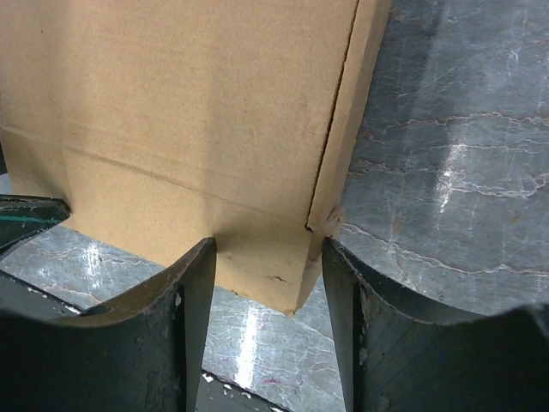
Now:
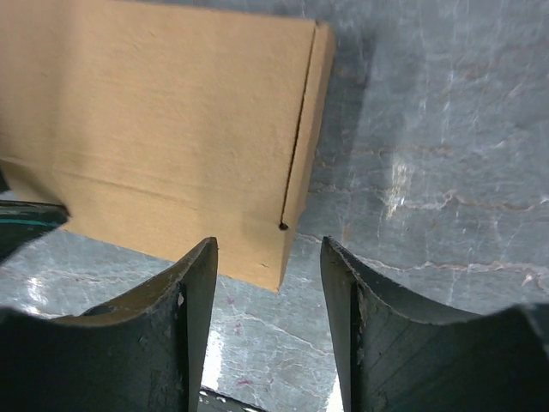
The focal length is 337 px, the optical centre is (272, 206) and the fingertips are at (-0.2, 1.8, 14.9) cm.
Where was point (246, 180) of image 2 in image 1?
[267, 166]
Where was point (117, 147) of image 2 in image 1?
[120, 119]
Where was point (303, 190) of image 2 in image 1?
[338, 178]
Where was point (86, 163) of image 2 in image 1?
[86, 137]
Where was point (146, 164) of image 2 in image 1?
[151, 140]
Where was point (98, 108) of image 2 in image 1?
[98, 71]
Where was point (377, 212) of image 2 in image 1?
[438, 199]
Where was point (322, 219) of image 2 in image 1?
[368, 205]
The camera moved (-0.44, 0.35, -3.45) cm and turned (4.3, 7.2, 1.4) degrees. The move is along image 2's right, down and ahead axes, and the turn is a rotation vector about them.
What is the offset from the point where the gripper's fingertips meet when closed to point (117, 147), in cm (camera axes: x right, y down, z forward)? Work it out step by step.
Same point in image 1: (120, 119)
Lens distortion: small
With the camera's turn undone = (120, 119) rotated by (-4.3, -7.2, -1.4) degrees = (67, 145)
Parallax in x = 67 - 117 = -50 px
Pixels from centre = 67 - 272 = -205 px
Depth = (focal length · move right - pixels from centre · move ahead) / parallax = (337 · (-0.44) - (-205) · (-3.45)) / (-50) = (-148.28 - 707.25) / (-50) = -855.53 / (-50) = 17.1 cm
Right of the camera = (x - centre x) · depth / focal length = (117 - 272) · 17.1 / 337 = -7.9 cm
Down from the camera = (y - centre y) · depth / focal length = (147 - 206) · 17.1 / 337 = -3.0 cm
Offset = (right, down, depth) - fingertips = (-7.9, -3.0, 17.1) - (-0.2, 1.8, 14.9) = (-7.7, -4.8, 2.2) cm
Between the fingers? no
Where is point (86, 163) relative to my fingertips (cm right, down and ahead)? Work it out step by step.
Same point in image 1: (86, 137)
Lens distortion: small
With the camera's turn undone = (86, 137) rotated by (-4.3, -7.2, -1.4) degrees = (28, 164)
Parallax in x = 28 - 86 = -58 px
Pixels from centre = 28 - 272 = -244 px
Depth = (focal length · move right - pixels from centre · move ahead) / parallax = (337 · (-0.44) - (-244) · (-3.45)) / (-58) = (-148.28 - 841.8) / (-58) = -990.08 / (-58) = 17.1 cm
Right of the camera ≈ -9.6 cm
Down from the camera ≈ -2.2 cm
Offset = (right, down, depth) - fingertips = (-9.6, -2.2, 17.1) - (-0.2, 1.8, 14.9) = (-9.4, -4.0, 2.2) cm
Between the fingers? no
